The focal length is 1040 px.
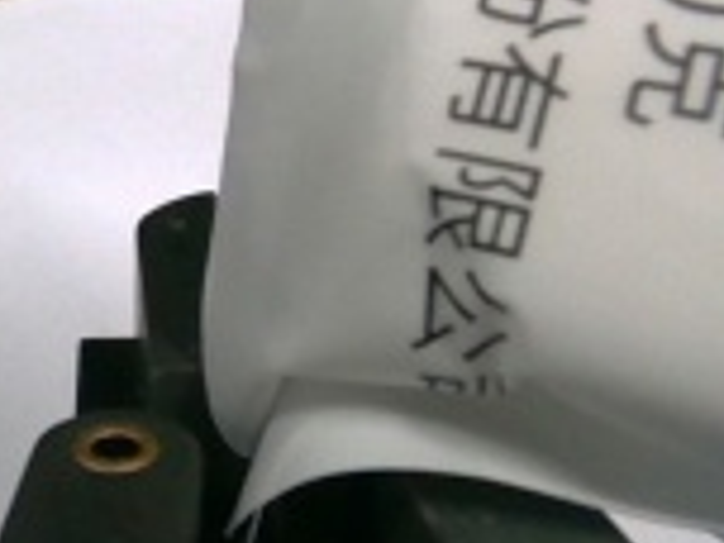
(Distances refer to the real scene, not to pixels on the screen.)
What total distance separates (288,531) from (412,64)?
39mm

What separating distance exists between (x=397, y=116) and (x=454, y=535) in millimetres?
27

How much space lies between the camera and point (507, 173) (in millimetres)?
69

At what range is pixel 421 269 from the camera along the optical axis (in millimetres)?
72

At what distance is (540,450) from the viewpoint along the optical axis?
7.6cm

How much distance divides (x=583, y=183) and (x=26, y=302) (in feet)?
0.751

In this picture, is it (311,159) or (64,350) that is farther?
(64,350)

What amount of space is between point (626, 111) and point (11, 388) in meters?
0.210

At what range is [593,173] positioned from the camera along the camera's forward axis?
0.225 ft

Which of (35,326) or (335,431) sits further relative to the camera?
(35,326)

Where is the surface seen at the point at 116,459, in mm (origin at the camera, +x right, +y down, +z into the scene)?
(-18, 14, 75)

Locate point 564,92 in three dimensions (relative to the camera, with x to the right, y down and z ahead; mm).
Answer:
(12, -11, 68)

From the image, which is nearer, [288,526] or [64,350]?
[288,526]

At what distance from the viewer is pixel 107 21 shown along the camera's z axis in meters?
0.397

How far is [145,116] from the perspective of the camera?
34.7 cm

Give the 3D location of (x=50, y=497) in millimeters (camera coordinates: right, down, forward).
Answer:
(-21, 15, 67)

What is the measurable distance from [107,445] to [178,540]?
1.3 centimetres

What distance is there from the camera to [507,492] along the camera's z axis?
76 millimetres

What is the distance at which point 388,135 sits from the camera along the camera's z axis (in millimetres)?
70

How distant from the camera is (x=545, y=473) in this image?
75 mm
